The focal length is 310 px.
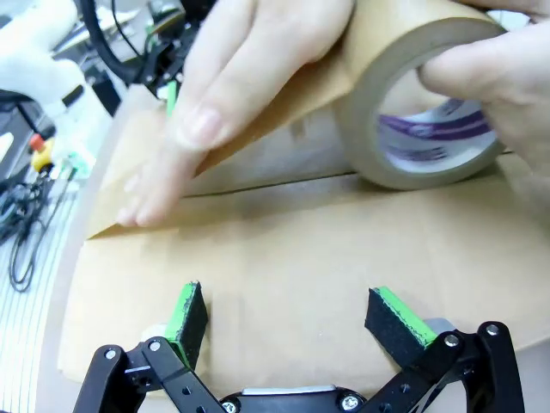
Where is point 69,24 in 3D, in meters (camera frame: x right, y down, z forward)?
(-0.408, -0.374, 0.441)

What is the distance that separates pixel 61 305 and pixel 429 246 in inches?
14.49

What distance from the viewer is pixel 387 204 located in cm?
17.2

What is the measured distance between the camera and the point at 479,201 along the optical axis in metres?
0.159

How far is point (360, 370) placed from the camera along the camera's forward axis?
0.395 feet

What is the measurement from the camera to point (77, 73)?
489 millimetres

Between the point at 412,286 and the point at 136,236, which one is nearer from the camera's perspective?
the point at 412,286

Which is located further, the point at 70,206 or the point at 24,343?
the point at 70,206

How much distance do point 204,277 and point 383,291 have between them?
3.75 inches

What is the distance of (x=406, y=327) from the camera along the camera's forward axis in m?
0.099

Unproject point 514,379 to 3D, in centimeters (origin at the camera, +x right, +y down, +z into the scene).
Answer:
(6.6, 4.6, 6.0)

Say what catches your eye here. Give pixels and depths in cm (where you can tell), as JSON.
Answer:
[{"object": "tape roll", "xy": [412, 103]}, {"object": "lid", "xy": [284, 259], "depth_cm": 16.4}]

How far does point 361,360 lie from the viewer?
12.3 centimetres

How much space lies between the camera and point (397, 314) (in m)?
0.104

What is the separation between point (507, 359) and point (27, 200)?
85.8cm

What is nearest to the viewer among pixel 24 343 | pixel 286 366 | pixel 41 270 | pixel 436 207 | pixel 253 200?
pixel 286 366

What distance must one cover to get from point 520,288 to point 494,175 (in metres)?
0.079

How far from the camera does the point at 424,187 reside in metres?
0.171
